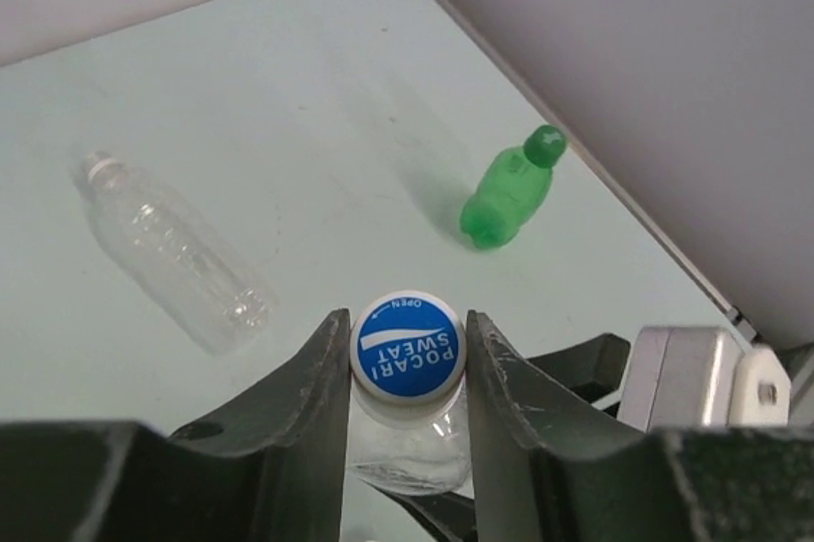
Operator: Would it be correct to say the blue-topped cap at <408, 335> sits farther from the lens than the green cap at <546, 144>?
Robot: No
Operator: If a robot cleared objects in order of distance from the camera, nearest first, would the blue-topped cap at <408, 335> be cleared before the green bottle at <515, 185>?
Robot: Yes
Operator: Would someone who claims the green cap at <546, 144> lies left of the image centre be mistaken?
Robot: Yes
Operator: Once the photo is flipped left to right, which side of the frame holds the green cap at <546, 144>, left or right?
Robot: Left
